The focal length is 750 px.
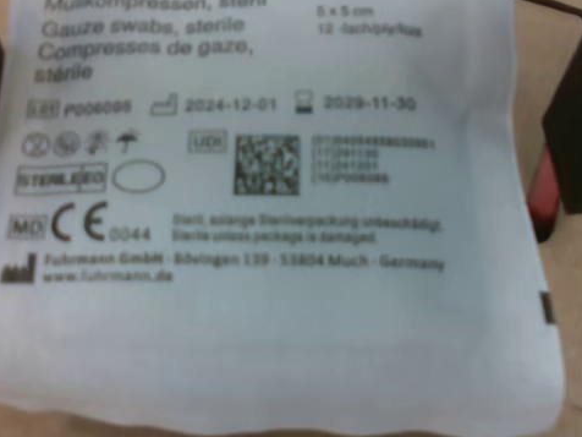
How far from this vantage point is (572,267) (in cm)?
12.1

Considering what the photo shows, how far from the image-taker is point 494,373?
0.09 meters

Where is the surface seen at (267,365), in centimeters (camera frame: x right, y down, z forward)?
(-0.3, 1.7, 8.8)

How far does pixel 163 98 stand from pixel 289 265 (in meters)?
0.03

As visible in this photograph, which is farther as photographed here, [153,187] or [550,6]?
[550,6]

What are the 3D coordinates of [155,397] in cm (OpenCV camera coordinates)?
(-1.6, 2.1, 8.8)

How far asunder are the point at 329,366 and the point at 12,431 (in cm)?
4.8

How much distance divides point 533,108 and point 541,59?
1.1cm

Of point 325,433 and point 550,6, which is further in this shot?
point 550,6

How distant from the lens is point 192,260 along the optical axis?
91 millimetres

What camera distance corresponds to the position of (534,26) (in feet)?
0.46

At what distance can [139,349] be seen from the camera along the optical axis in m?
0.09

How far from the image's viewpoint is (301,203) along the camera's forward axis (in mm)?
93

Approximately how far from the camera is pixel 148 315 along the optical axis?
0.09m

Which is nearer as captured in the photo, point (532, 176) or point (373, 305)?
point (373, 305)

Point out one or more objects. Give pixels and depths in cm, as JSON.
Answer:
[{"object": "white crinkly gauze packet", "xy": [248, 190], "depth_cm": 9.4}]

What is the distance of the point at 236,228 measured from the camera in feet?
0.30
